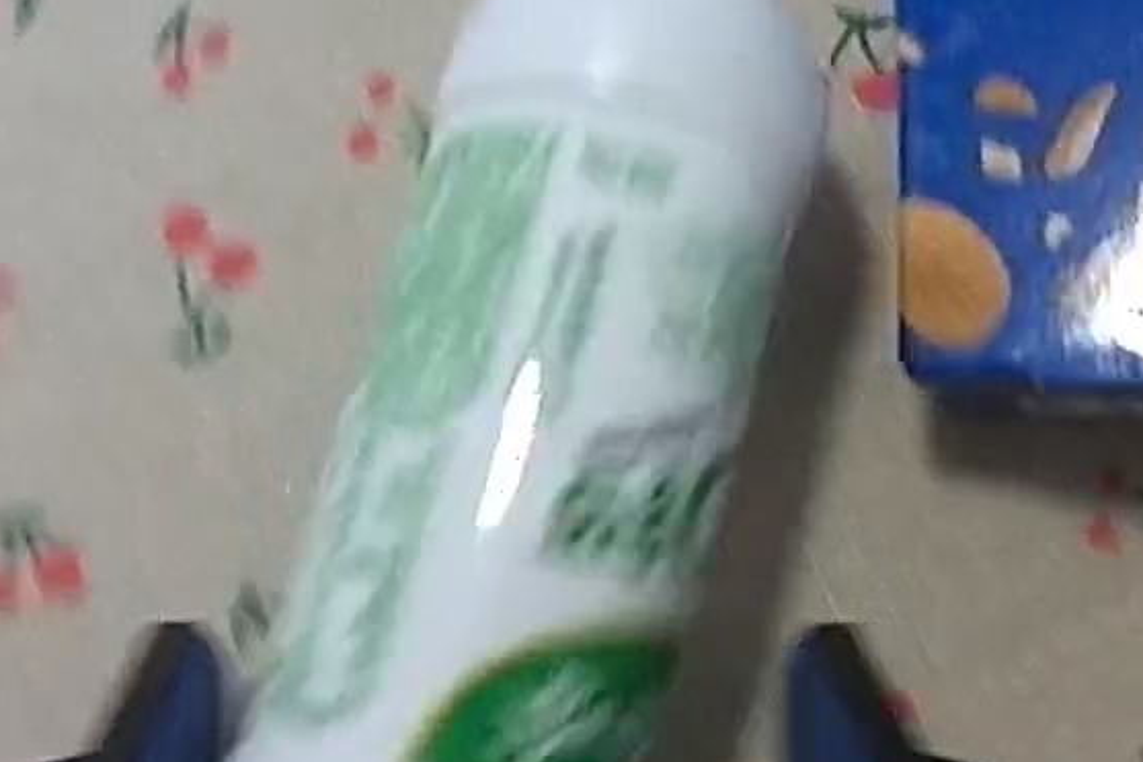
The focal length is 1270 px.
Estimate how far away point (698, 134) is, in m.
0.109
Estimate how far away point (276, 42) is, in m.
0.168
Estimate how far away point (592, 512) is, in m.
0.103
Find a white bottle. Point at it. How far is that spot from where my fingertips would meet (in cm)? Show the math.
Where the fingertips would meet: pixel (500, 668), depth ~ 13.1 cm
White bottle: pixel (534, 442), depth ~ 10.3 cm
Ahead = object depth - fingertip depth = 10.3 - 13.1 = -2.8 cm
Right of the fingertips ~ 0.3 cm
Down from the fingertips ~ -2.6 cm
Distance = sqrt(ahead**2 + right**2 + down**2) = sqrt((-2.8)**2 + 0.3**2 + (-2.6)**2) = 3.8 cm
